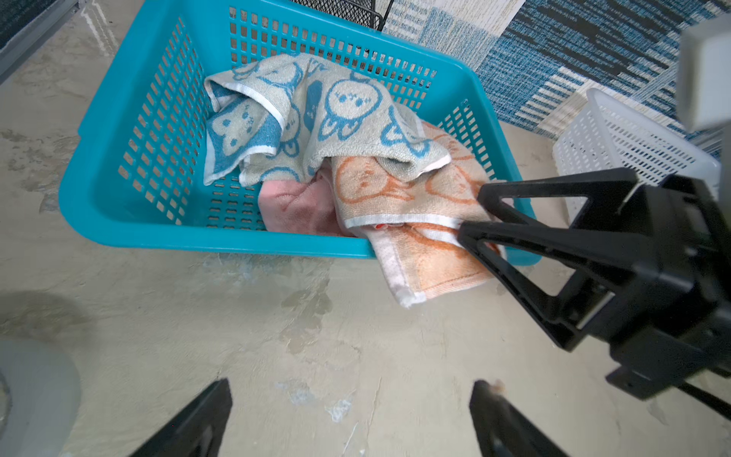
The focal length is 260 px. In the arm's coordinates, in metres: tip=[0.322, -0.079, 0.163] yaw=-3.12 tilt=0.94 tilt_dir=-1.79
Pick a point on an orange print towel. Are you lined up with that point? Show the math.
Orange print towel: at (409, 216)
Where the gripper would land if lowered straight down: (295, 357)
Offset right in the image ≈ 0.053 m
Offset up in the image ≈ 0.081 m
Image right, in the arm's axes = (cos(yaw), sin(yaw)) = (cos(-3.12), sin(-3.12)) = (-1.000, -0.022)
Image up, in the arm's axes = (-sin(yaw), cos(yaw)) = (0.022, -1.000)
Move = offset right × image right + offset up × image up = 0.053 × (-1.000, -0.022) + 0.081 × (0.022, -1.000) = (-0.051, -0.082) m
Goal = tip + move = (0.322, -0.079) + (-0.051, -0.082) = (0.271, -0.161) m
Length of the move = √((-0.051)² + (-0.082)²) = 0.097 m
Lined up (within 0.02 m)? 0.097 ≥ 0.02, so no
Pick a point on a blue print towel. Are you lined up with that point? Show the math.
Blue print towel: at (298, 110)
Where the gripper would land if lowered straight down: (295, 357)
Offset right in the image ≈ -0.021 m
Offset up in the image ≈ 0.218 m
Image right, in the arm's axes = (cos(yaw), sin(yaw)) = (cos(-3.12), sin(-3.12)) = (-1.000, -0.022)
Image up, in the arm's axes = (-sin(yaw), cos(yaw)) = (0.022, -1.000)
Move = offset right × image right + offset up × image up = -0.021 × (-1.000, -0.022) + 0.218 × (0.022, -1.000) = (0.026, -0.218) m
Goal = tip + move = (0.322, -0.079) + (0.026, -0.218) = (0.348, -0.297) m
Length of the move = √(0.026² + (-0.218)²) = 0.220 m
Lined up (within 0.02 m)? 0.220 ≥ 0.02, so no
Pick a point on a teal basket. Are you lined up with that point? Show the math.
Teal basket: at (135, 195)
Where the gripper would land if lowered straight down: (295, 357)
Offset right in the image ≈ -0.123 m
Offset up in the image ≈ 0.095 m
Image right, in the arm's axes = (cos(yaw), sin(yaw)) = (cos(-3.12), sin(-3.12)) = (-1.000, -0.022)
Image up, in the arm's axes = (-sin(yaw), cos(yaw)) = (0.022, -1.000)
Move = offset right × image right + offset up × image up = -0.123 × (-1.000, -0.022) + 0.095 × (0.022, -1.000) = (0.125, -0.092) m
Goal = tip + move = (0.322, -0.079) + (0.125, -0.092) = (0.447, -0.171) m
Length of the move = √(0.125² + (-0.092)²) = 0.155 m
Lined up (within 0.02 m)? 0.155 ≥ 0.02, so no
